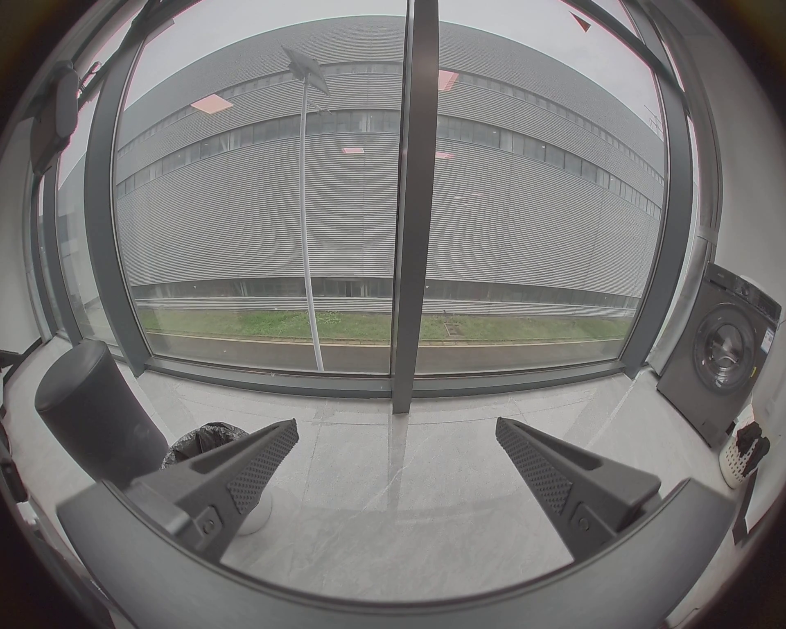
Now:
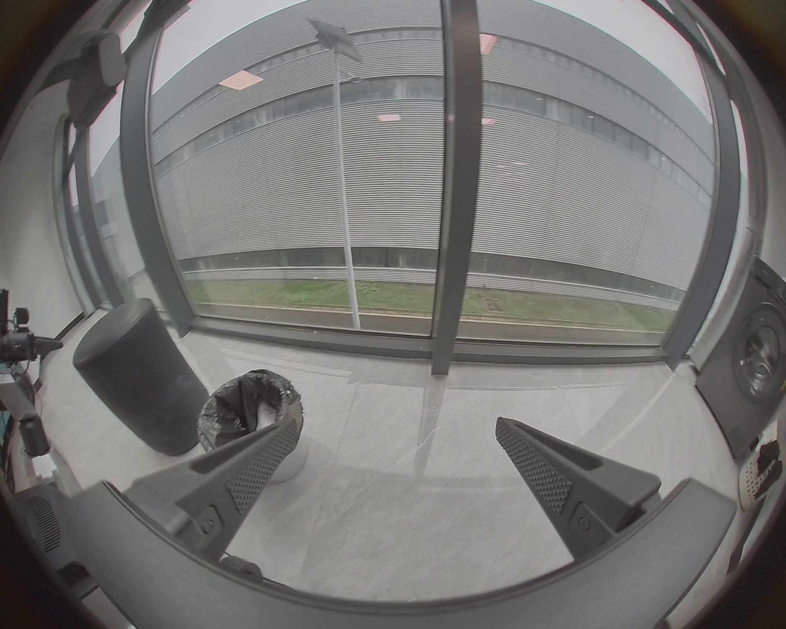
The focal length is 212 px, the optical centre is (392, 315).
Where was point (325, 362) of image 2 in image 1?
[285, 406]
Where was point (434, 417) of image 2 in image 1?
[398, 457]
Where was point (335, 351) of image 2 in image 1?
[294, 395]
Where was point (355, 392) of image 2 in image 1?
[317, 437]
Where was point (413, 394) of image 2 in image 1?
[376, 435]
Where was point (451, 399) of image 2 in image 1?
[414, 438]
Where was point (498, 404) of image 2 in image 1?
[461, 436]
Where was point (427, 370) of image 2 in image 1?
[388, 410]
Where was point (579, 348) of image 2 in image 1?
[536, 372]
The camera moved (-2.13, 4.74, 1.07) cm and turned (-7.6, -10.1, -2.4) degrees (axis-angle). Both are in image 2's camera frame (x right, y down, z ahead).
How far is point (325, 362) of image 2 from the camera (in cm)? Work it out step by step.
In image 1: (285, 406)
Lens distortion: too large to triangulate
Depth ≈ 84.3 cm
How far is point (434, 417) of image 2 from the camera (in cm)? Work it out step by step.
In image 1: (398, 457)
Lens distortion: too large to triangulate
Depth ≈ 63.3 cm
